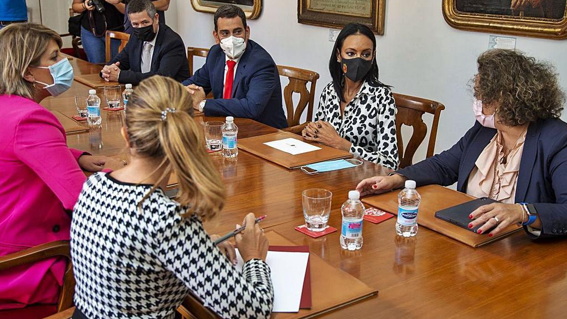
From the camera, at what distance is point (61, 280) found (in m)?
1.82

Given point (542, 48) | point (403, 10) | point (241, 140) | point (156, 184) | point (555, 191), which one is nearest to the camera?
point (156, 184)

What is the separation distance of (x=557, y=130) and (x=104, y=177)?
4.81ft

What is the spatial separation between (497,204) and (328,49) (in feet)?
11.0

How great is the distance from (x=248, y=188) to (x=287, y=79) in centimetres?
348

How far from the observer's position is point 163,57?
4.11 m

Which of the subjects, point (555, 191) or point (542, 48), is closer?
point (555, 191)

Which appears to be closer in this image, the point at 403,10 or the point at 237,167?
the point at 237,167

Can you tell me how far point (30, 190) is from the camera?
6.10 ft

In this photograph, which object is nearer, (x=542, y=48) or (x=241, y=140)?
(x=241, y=140)

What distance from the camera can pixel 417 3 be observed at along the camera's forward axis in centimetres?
413

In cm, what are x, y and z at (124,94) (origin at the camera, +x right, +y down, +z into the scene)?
(-90, -37, 337)

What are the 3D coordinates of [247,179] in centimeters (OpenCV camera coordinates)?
(-13, 7, 220)

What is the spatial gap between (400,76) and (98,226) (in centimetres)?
341

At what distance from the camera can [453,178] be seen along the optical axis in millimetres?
2295

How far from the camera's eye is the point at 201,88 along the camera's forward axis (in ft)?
11.7

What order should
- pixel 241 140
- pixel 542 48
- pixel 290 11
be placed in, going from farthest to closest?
pixel 290 11, pixel 542 48, pixel 241 140

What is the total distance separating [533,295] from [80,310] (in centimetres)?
107

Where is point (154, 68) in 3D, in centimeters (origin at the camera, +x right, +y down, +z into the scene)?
(-90, -64, 415)

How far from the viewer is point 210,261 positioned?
1246 mm

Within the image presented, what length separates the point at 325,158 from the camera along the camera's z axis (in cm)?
246

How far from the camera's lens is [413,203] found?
1.80 m

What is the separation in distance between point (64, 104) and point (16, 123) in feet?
5.16
